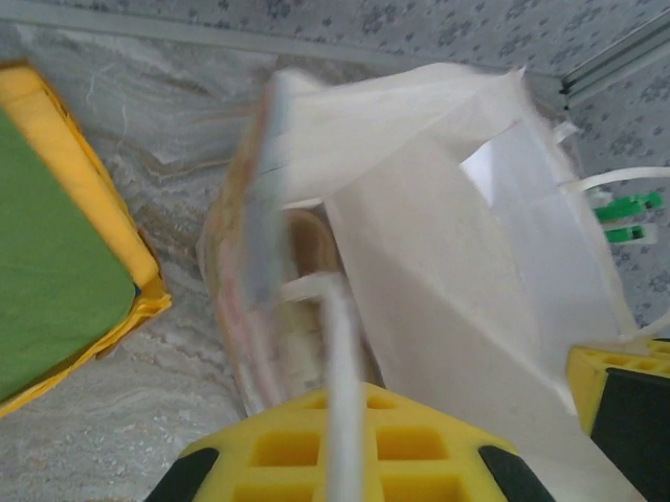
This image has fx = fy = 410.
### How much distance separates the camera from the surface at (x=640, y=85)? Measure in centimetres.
63.6cm

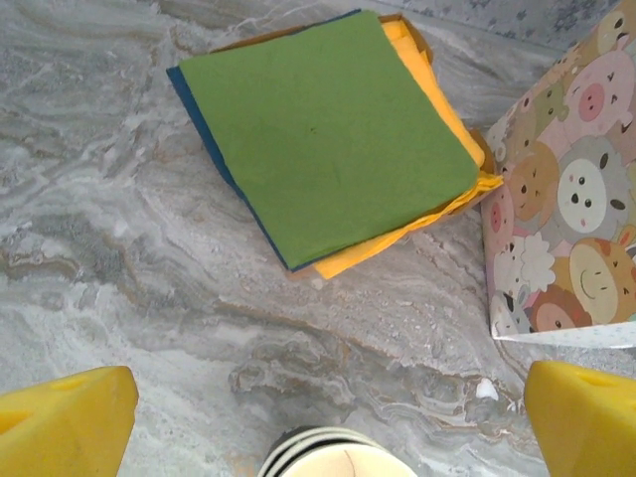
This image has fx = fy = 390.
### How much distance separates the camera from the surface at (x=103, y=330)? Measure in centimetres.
30.9cm

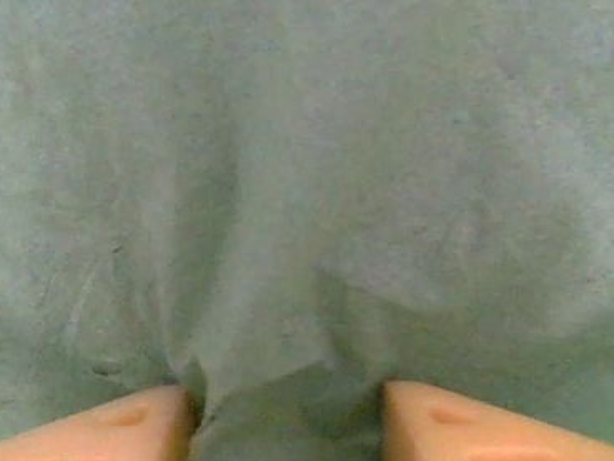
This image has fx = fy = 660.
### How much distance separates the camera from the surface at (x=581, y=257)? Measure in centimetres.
8.3cm

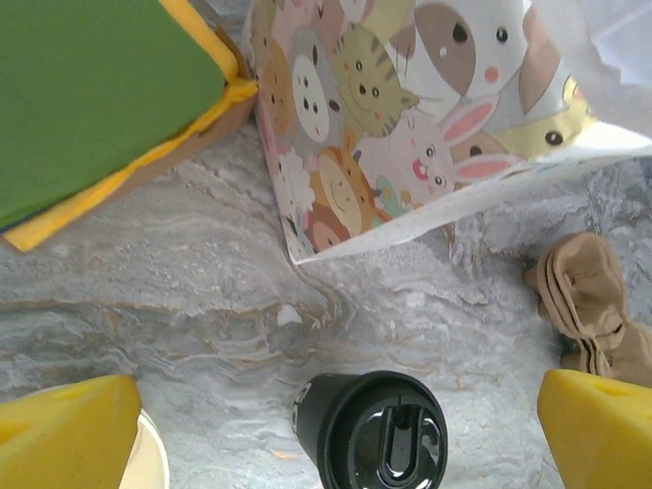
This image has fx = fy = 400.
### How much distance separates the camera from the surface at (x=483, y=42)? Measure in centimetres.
13.1cm

